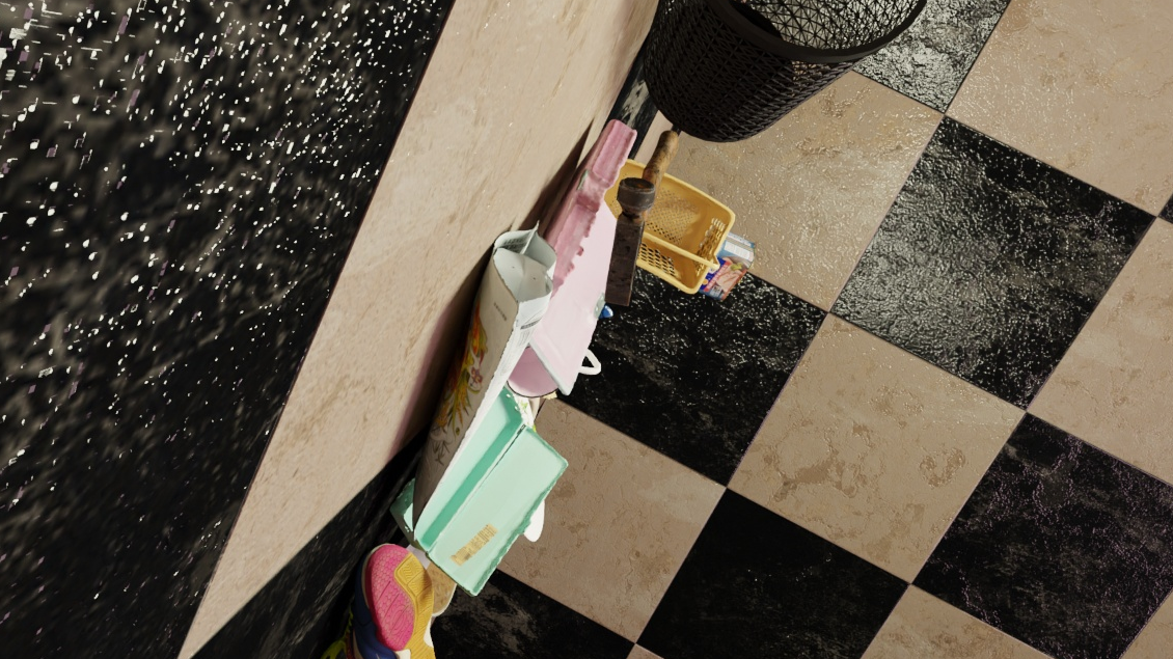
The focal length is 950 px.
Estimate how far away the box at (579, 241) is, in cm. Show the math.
Endpoints: (614, 120), (562, 394)
Physical span ≈ 26.8 cm
Span in pixels = sqrt((614 - 562)^2 + (394 - 120)^2) = 279 px
Distance from the camera = focal length * physical span / span in pixels = 950 * 26.8 / 279 = 91.3 cm
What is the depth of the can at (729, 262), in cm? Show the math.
Endpoints: (744, 238), (713, 298)
Physical span ≈ 9.4 cm
Span in pixels = sqrt((744 - 713)^2 + (298 - 238)^2) = 68 px
Distance from the camera = focal length * physical span / span in pixels = 950 * 9.4 / 68 = 131.3 cm
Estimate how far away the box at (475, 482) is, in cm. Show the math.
Endpoints: (527, 407), (407, 541)
Physical span ≈ 18.5 cm
Span in pixels = sqrt((527 - 407)^2 + (541 - 407)^2) = 180 px
Distance from the camera = focal length * physical span / span in pixels = 950 * 18.5 / 180 = 97.6 cm
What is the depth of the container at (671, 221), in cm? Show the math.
Endpoints: (604, 199), (718, 262)
Physical span ≈ 17.1 cm
Span in pixels = sqrt((718 - 604)^2 + (262 - 199)^2) = 130 px
Distance from the camera = focal length * physical span / span in pixels = 950 * 17.1 / 130 = 125.0 cm
